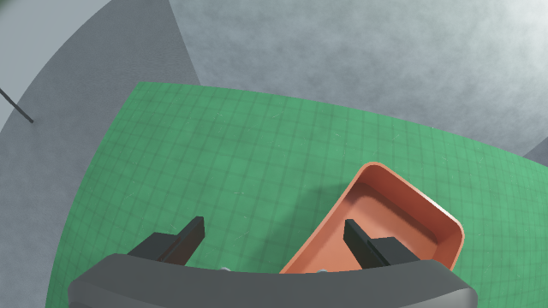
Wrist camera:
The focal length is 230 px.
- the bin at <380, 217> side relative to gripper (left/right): right
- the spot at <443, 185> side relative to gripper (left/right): right
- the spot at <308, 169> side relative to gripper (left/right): right
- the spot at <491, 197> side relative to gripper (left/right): right
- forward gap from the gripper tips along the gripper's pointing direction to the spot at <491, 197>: 13.5 cm
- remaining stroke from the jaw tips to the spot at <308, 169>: 18.6 cm
